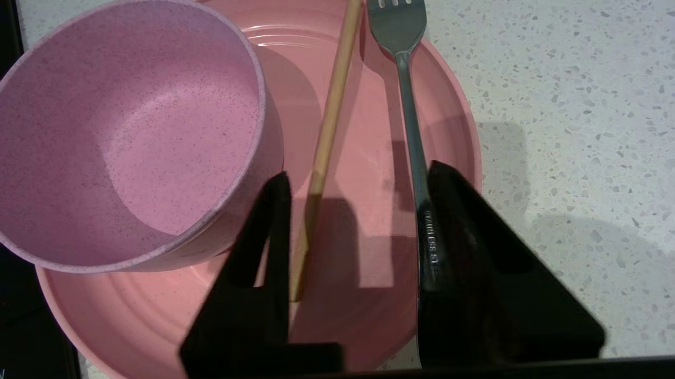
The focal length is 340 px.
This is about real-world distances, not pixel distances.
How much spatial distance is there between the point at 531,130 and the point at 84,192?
0.714ft

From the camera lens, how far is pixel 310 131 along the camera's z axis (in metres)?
0.178

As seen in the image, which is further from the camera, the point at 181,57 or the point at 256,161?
the point at 181,57

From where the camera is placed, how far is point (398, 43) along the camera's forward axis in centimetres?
16.0

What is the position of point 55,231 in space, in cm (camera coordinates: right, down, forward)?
(-11.7, 1.5, 14.1)

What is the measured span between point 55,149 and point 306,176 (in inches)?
4.60

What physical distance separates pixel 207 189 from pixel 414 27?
0.127m

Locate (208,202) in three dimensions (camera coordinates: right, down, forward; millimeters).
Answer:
(-63, 4, 169)

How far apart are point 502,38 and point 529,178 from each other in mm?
75

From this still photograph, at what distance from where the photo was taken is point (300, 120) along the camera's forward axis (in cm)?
18.0

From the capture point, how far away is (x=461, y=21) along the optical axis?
0.598 feet

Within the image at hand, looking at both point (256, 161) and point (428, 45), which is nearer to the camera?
point (256, 161)

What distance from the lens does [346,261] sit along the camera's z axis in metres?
0.160

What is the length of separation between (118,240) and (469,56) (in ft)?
0.641

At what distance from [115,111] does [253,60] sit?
0.098 meters

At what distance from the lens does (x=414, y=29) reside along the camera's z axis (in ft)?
0.526

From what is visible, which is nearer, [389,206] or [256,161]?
[256,161]

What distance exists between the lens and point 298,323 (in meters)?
0.155

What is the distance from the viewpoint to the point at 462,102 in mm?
151

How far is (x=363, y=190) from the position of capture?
0.167m

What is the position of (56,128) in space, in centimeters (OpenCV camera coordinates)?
(-12.9, -3.0, 15.8)
